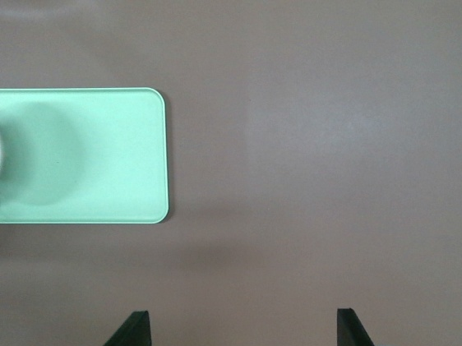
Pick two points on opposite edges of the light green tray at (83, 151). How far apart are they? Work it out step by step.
Real size: about 26.5 cm
Opposite edges: (84, 89), (84, 222)
Size in pixels = 222 - 89 = 133 px
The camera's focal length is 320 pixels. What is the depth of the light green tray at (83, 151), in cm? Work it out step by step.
Depth = focal length * real size / size in pixels = 320 * 26.5 / 133 = 63.8 cm
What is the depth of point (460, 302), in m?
0.652
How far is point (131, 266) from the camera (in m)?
0.660
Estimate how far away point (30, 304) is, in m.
0.674
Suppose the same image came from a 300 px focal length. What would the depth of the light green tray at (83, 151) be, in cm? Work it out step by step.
Depth = focal length * real size / size in pixels = 300 * 26.5 / 133 = 59.8 cm
